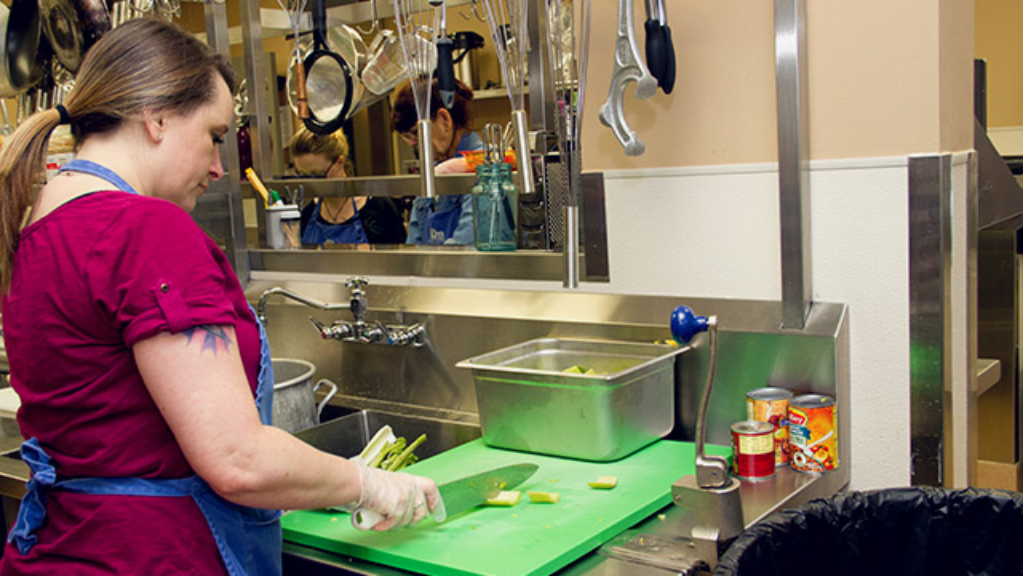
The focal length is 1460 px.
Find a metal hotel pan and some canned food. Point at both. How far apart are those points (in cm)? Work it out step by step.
Metal hotel pan: pixel (576, 399), depth ≈ 237.8 cm
Canned food: pixel (812, 434), depth ≈ 234.1 cm
Difference in the image plane ≈ 38.1 cm
Depth difference = 237.8 − 234.1 = 3.7 cm
Straight-line distance = √(difference in the image plane² + depth difference²) = √(38.1² + 3.7²) = 38.3 cm
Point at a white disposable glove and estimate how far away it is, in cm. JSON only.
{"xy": [394, 500], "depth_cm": 207.4}
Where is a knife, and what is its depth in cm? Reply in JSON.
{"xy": [464, 493], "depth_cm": 220.8}
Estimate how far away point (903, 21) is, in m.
2.306
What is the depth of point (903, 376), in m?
2.376
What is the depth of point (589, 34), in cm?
258.4
